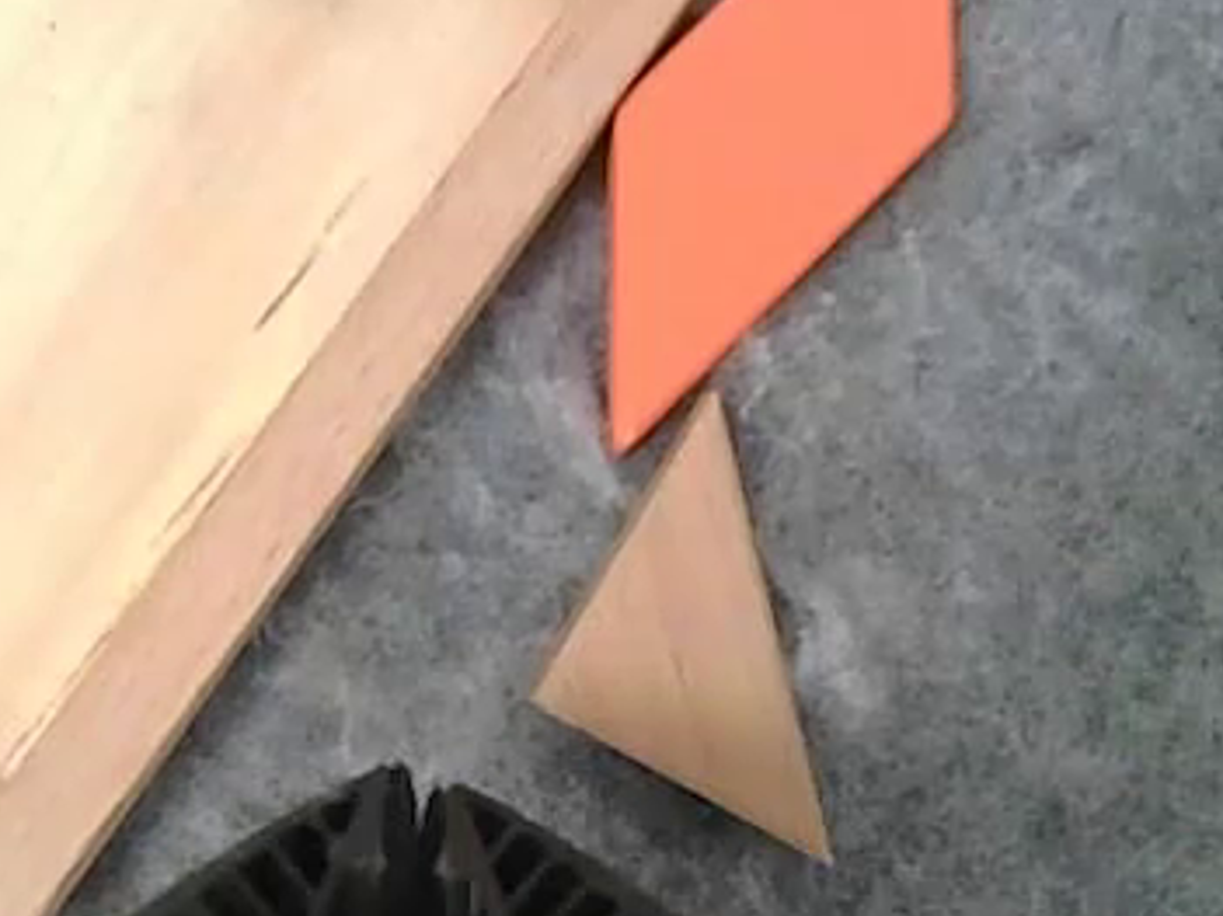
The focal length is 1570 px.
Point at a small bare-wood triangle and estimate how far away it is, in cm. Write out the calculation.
Pixel: (695, 656)
Endpoints: (540, 681), (773, 623)
Size in pixels = √((773 − 540)² + (681 − 623)²) = 240 px
Real size ≈ 2.3 cm
Depth = focal length × real size / size in pixels = 1570 × 2.3 / 240 = 15.0 cm
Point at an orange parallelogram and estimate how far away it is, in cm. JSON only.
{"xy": [782, 106], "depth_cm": 15.6}
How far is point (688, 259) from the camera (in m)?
0.15
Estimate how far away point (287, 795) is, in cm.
15.6
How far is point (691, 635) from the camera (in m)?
0.15
